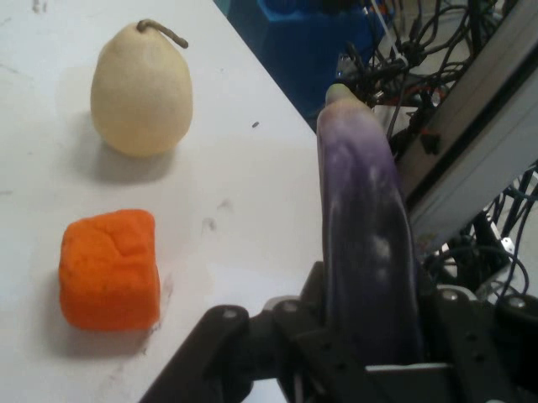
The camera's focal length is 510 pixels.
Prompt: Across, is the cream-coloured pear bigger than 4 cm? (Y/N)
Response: Y.

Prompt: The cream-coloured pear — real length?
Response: Roughly 8.7 cm.

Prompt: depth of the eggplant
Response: Roughly 16.0 cm.

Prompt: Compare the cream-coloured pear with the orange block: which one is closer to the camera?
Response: The orange block.

